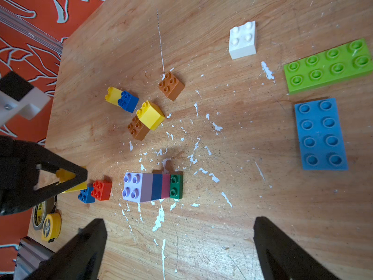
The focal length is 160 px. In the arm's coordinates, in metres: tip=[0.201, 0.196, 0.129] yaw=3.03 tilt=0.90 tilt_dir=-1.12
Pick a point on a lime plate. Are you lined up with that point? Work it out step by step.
Lime plate: at (328, 65)
Where the gripper would land, going straight down: (234, 204)
Gap right in the image ≈ 0.106 m
Gap up in the image ≈ 0.131 m
Image right, in the arm's axes = (cos(yaw), sin(yaw)) = (cos(3.03), sin(3.03)) = (-0.994, 0.111)
Image up, in the arm's axes = (-sin(yaw), cos(yaw)) = (-0.111, -0.994)
Move = gap right × image right + gap up × image up = 0.106 × (-0.994, 0.111) + 0.131 × (-0.111, -0.994) = (-0.120, -0.118) m
New position = tip + move = (0.201, 0.196) + (-0.120, -0.118) = (0.081, 0.078) m
Distance to move = √((-0.120)² + (-0.118)²) = 0.168 m
Lined up (within 0.02 m)? 0.168 ≥ 0.02, so no
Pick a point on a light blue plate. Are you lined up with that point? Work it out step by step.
Light blue plate: at (320, 134)
Where the gripper would land, going straight down: (234, 204)
Gap right in the image ≈ 0.089 m
Gap up in the image ≈ 0.065 m
Image right, in the arm's axes = (cos(yaw), sin(yaw)) = (cos(3.03), sin(3.03)) = (-0.994, 0.111)
Image up, in the arm's axes = (-sin(yaw), cos(yaw)) = (-0.111, -0.994)
Move = gap right × image right + gap up × image up = 0.089 × (-0.994, 0.111) + 0.065 × (-0.111, -0.994) = (-0.096, -0.055) m
New position = tip + move = (0.201, 0.196) + (-0.096, -0.055) = (0.105, 0.141) m
Distance to move = √((-0.096)² + (-0.055)²) = 0.111 m
Lined up (within 0.02 m)? 0.111 ≥ 0.02, so no
